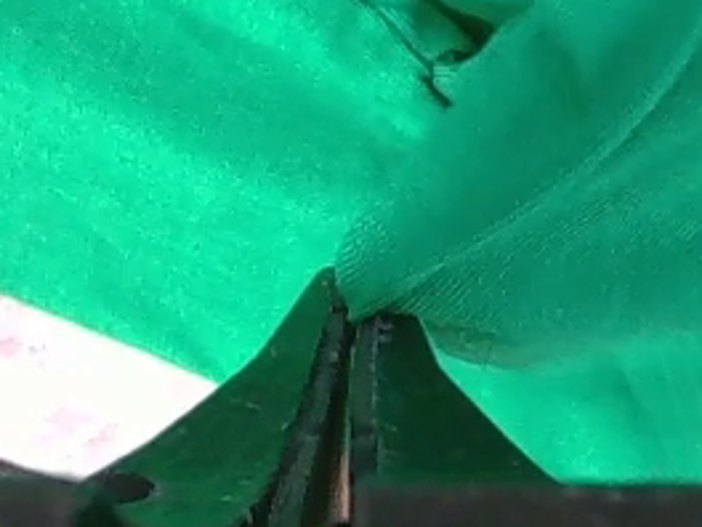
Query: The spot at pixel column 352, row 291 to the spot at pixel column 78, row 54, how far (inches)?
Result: Around 2.8 inches
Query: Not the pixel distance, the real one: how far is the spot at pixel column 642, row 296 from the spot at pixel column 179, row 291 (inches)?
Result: Around 3.7 inches
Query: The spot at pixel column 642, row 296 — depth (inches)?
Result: Around 6.3 inches
